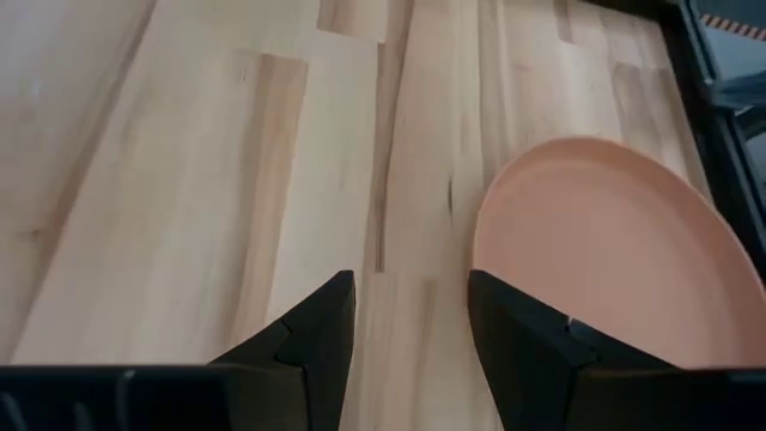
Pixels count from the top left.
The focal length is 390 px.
Q1. How far away does the peach-tan plate located at (611, 253) sit from the point where this was shot? Tell me briefly.
A1. Approximately 23.6 centimetres.

Q2. For alignment with the peach-tan plate located at (611, 253), would you move the gripper left or right? Tell me briefly.
A2. right

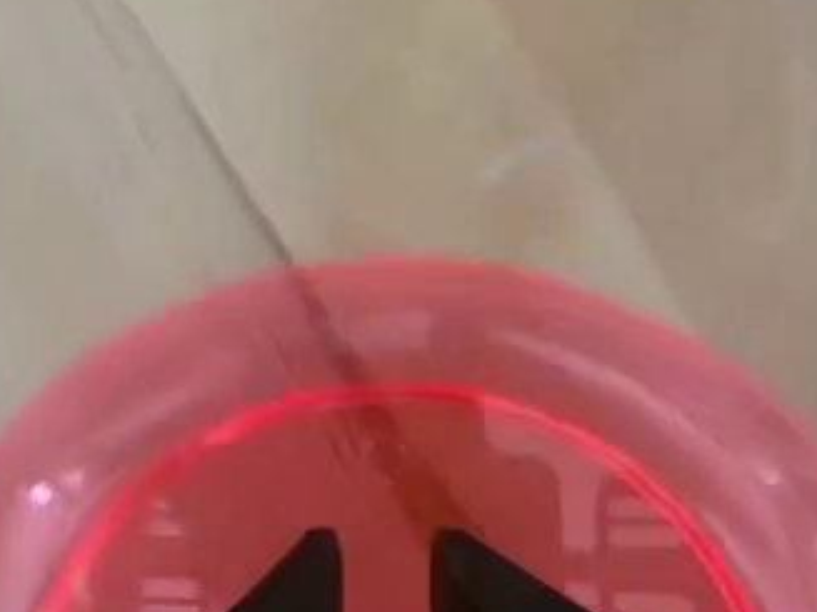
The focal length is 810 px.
Q3. How far away does the pink-red plate located at (525, 468) sit from the point where this was shot? Tell me briefly.
A3. Approximately 13.4 centimetres.

Q4. For alignment with the pink-red plate located at (525, 468), would you move the gripper left or right? Tell me briefly.
A4. right

